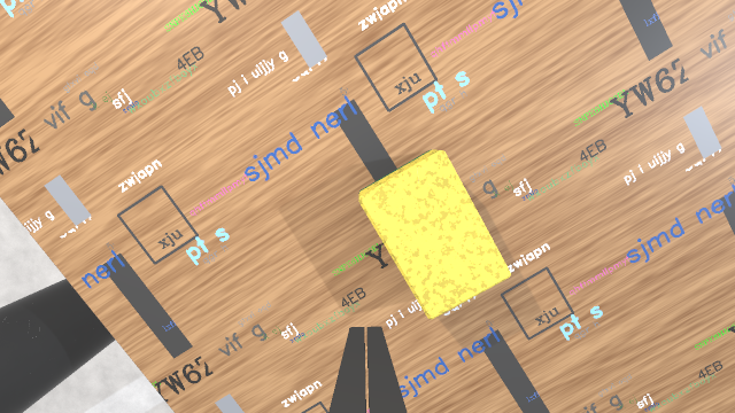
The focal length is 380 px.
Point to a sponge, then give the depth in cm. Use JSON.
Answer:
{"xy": [433, 233], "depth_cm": 23.4}

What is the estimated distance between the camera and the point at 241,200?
266 millimetres

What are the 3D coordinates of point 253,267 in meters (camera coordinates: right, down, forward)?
(-0.083, 0.045, 0.274)

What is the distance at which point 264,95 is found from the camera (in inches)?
10.06

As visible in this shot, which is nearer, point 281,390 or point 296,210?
point 296,210

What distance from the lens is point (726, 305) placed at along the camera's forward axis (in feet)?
0.931

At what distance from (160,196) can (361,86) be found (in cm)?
16.0

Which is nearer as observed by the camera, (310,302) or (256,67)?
(256,67)

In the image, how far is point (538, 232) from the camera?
0.896 ft

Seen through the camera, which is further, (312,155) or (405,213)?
(312,155)

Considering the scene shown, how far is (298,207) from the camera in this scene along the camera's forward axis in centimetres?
26.8

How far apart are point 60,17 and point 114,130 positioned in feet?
0.252

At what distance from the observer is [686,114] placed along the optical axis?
261 millimetres

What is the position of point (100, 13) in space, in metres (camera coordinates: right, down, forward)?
(-0.174, -0.126, 0.246)

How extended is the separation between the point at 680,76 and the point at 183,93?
337 millimetres

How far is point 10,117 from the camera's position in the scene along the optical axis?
256 millimetres

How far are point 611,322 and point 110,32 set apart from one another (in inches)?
16.05

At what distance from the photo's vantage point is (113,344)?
1209 mm
